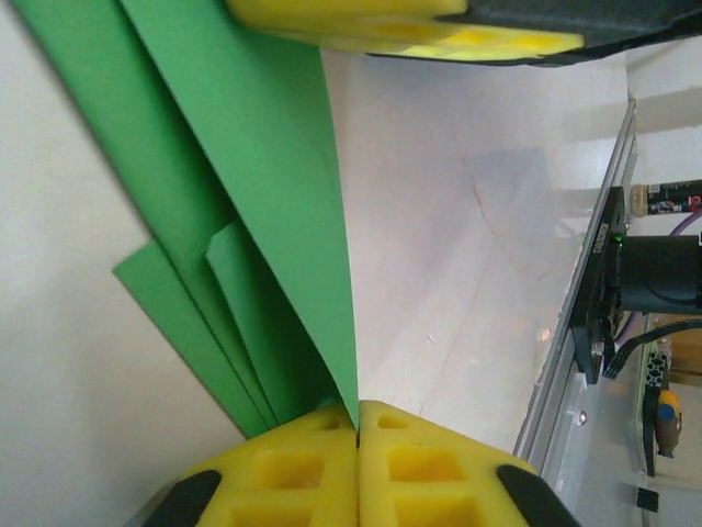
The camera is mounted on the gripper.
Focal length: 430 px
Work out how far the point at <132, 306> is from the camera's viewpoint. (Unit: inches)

Roughly 2.5 inches

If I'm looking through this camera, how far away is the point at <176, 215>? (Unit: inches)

Roughly 2.7 inches

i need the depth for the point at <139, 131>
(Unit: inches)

Roughly 2.5 inches

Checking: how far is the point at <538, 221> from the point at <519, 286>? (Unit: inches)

Roughly 1.7 inches

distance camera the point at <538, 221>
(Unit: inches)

Roughly 8.8 inches

